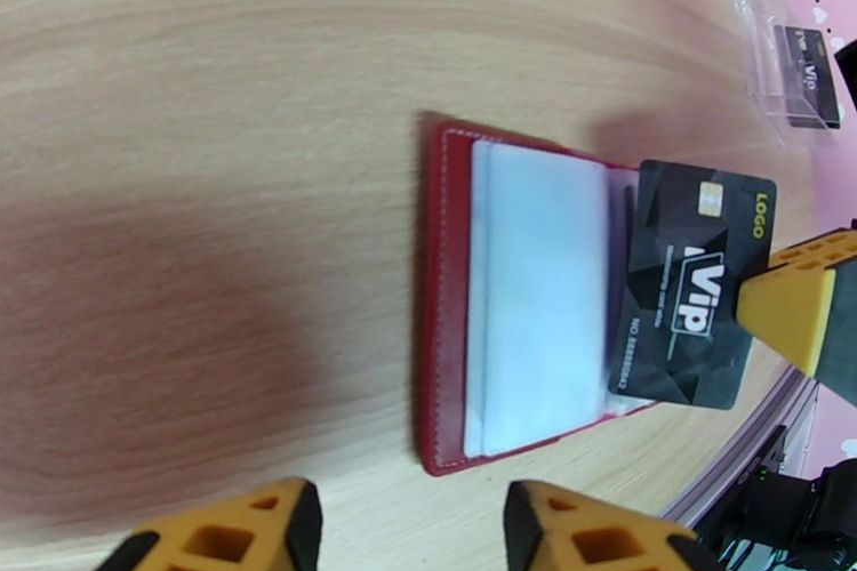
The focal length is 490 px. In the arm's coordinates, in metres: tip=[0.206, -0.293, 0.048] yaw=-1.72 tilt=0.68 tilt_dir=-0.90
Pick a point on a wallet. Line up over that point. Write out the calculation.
Wallet: at (528, 217)
Going straight down, the gripper lands at: (337, 439)
Offset right in the picture: about 0.055 m
Offset up in the picture: about 0.062 m
Picture right, in the arm's axes = (cos(yaw), sin(yaw)) = (cos(-1.72), sin(-1.72)) = (-0.149, -0.989)
Picture up, in the arm's axes = (-sin(yaw), cos(yaw)) = (0.989, -0.149)
Move = offset right * picture right + offset up * picture up = 0.055 * (-0.149, -0.989) + 0.062 * (0.989, -0.149) = (0.053, -0.064) m
New position = tip + move = (0.206, -0.293) + (0.053, -0.064) = (0.259, -0.357) m
Distance to move = sqrt(0.053^2 + (-0.064)^2) = 0.083 m
Already lined up (within 0.02 m)? 0.083 >= 0.02, so no
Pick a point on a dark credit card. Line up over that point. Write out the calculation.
Dark credit card: at (703, 219)
Going straight down, the gripper lands at: (337, 439)
Offset right in the picture: about 0.111 m
Offset up in the picture: about 0.064 m
Picture right, in the arm's axes = (cos(yaw), sin(yaw)) = (cos(-1.72), sin(-1.72)) = (-0.149, -0.989)
Picture up, in the arm's axes = (-sin(yaw), cos(yaw)) = (0.989, -0.149)
Move = offset right * picture right + offset up * picture up = 0.111 * (-0.149, -0.989) + 0.064 * (0.989, -0.149) = (0.047, -0.119) m
New position = tip + move = (0.206, -0.293) + (0.047, -0.119) = (0.253, -0.412) m
Distance to move = sqrt(0.047^2 + (-0.119)^2) = 0.128 m
Already lined up (within 0.02 m)? 0.128 >= 0.02, so no
